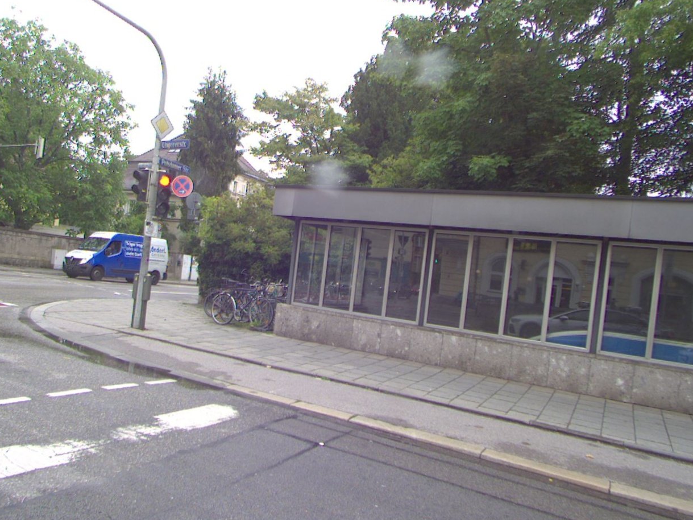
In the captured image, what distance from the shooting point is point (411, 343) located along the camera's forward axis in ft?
34.7

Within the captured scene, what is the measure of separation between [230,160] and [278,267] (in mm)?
33212

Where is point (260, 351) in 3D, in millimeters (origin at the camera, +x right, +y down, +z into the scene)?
(-1535, 1554, 9728)

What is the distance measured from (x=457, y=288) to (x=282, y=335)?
493cm

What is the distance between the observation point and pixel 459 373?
9892mm

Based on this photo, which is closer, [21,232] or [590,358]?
[590,358]

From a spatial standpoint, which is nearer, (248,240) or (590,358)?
(590,358)

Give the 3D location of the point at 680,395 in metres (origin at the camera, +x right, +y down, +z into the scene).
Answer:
(4.91, 1.93, 8.82)

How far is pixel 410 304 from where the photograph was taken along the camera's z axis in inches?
582

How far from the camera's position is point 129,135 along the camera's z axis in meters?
32.9

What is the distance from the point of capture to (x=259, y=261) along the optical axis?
1718 centimetres

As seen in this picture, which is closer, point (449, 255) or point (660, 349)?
point (660, 349)

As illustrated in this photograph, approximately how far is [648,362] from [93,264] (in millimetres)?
23179

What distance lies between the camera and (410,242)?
14.9 metres

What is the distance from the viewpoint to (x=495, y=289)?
14.0m

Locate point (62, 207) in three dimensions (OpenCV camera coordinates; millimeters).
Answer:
(-16383, -2908, 30937)

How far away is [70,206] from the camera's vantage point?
30.7m

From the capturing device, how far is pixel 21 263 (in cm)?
2838

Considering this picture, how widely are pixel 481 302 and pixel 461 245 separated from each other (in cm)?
145

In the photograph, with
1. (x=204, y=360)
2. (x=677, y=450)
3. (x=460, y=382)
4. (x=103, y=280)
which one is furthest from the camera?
(x=103, y=280)

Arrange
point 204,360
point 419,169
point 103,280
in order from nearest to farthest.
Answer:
point 204,360, point 419,169, point 103,280

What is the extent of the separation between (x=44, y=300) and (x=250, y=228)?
22.7 ft

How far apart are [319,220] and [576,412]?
7.12 m
